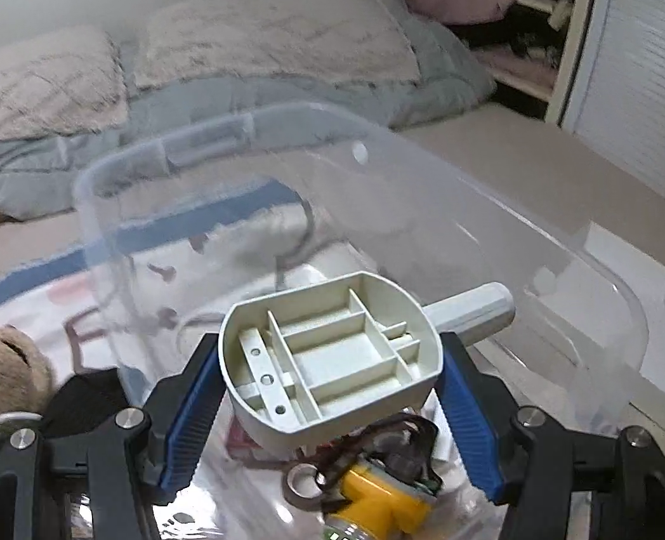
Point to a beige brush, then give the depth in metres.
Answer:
(337, 355), 0.118 metres

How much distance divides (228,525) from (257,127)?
0.36 metres

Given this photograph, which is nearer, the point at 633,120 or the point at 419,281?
the point at 419,281

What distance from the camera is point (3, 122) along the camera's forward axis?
1.486 feet

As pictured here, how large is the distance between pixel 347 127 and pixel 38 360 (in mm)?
386

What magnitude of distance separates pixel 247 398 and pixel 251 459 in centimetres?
23.0

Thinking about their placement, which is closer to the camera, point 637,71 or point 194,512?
point 194,512

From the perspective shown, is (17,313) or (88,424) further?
(17,313)

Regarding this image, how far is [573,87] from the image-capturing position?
32.80 inches

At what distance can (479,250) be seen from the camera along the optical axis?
11.44 inches

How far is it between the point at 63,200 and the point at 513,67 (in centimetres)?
124.5

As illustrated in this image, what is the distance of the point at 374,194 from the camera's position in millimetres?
370

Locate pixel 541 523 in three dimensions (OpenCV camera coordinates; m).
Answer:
(0.035, 0.043, 0.048)

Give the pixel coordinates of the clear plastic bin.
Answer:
(610, 301)

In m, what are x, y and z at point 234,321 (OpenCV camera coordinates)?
(-0.030, 0.016, 0.116)

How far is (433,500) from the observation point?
249 millimetres

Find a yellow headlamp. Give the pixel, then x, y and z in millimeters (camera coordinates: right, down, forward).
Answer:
(375, 501), at (32, 171, 250)

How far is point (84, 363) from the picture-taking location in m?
0.34

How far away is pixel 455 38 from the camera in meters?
0.96

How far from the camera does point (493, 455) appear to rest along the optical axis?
69 mm
